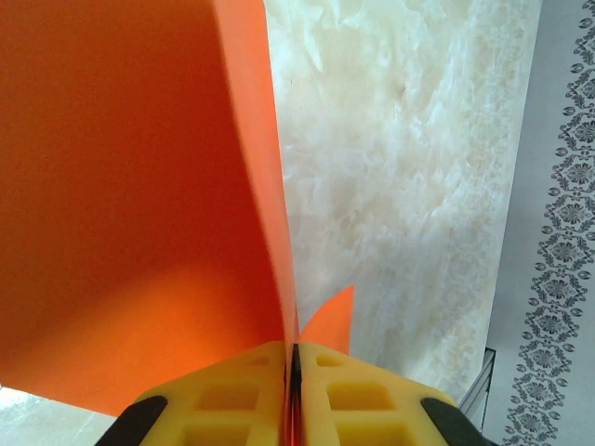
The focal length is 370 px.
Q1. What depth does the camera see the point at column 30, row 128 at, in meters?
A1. 0.084 m

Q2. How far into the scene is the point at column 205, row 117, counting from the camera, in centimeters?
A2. 11.4 cm

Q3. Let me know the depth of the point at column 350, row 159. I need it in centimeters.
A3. 19.2 cm

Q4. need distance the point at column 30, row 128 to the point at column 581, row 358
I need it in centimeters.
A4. 72.3 cm

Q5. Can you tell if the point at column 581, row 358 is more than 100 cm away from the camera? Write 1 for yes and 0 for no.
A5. 0

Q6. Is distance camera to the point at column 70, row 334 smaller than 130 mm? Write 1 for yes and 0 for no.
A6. 1

